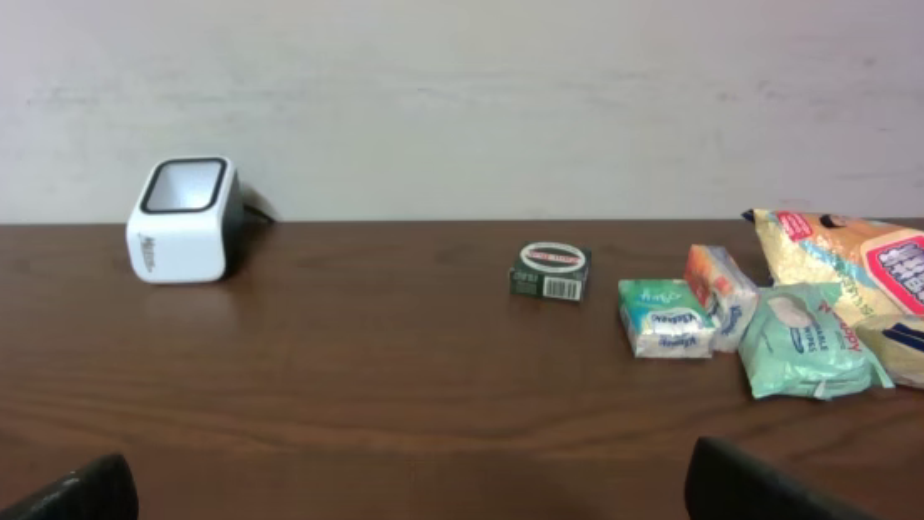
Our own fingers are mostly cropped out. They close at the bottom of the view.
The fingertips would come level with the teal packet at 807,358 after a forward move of 0.22 meters.
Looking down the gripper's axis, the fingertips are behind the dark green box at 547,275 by 0.35 meters.
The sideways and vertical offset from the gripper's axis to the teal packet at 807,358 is 0.26 meters to the right and 0.11 meters down.
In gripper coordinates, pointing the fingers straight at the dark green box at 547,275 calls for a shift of 0.12 meters to the right and 0.10 meters down.
